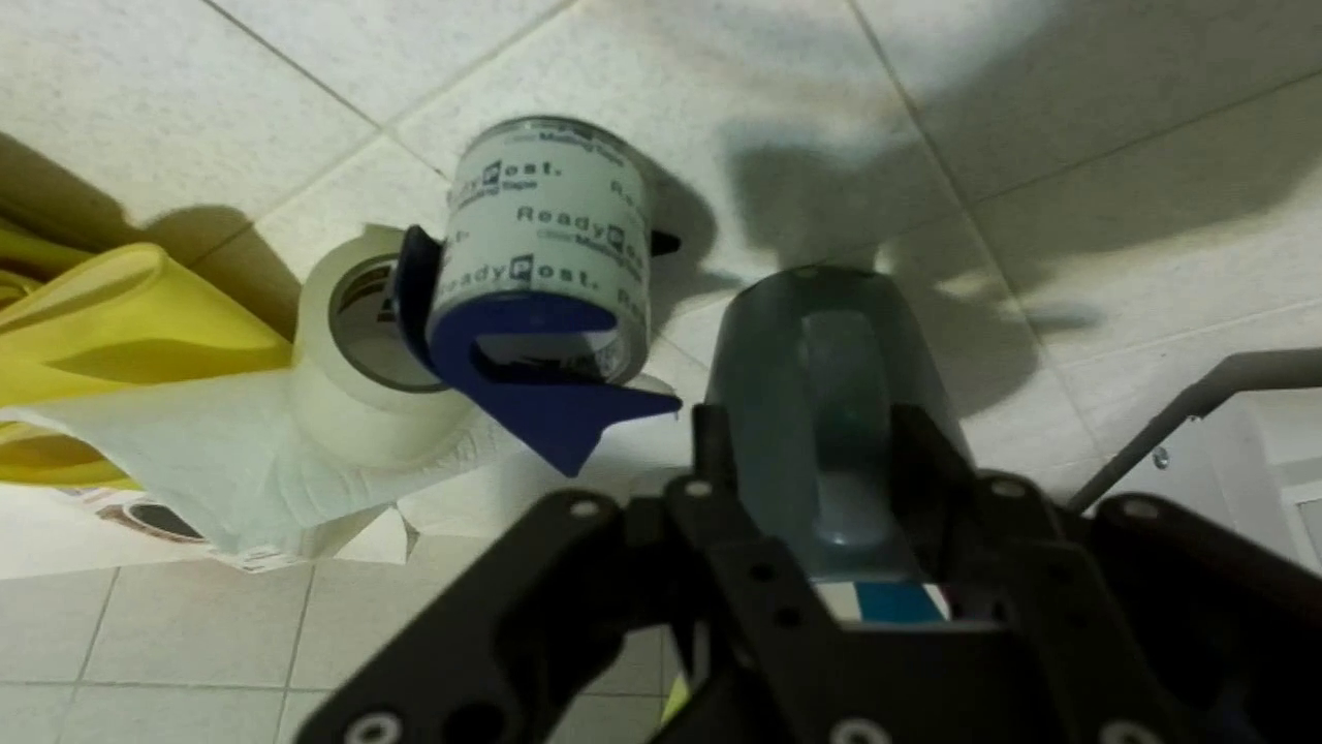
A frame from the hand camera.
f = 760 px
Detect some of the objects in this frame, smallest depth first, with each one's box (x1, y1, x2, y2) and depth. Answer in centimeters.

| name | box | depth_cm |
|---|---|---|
| blue tape dispenser | [394, 118, 682, 476] | 16.0 |
| clear tape roll | [429, 117, 653, 384] | 16.9 |
| clear tape roll | [291, 230, 476, 469] | 19.3 |
| yellow rubber glove | [0, 231, 290, 488] | 20.5 |

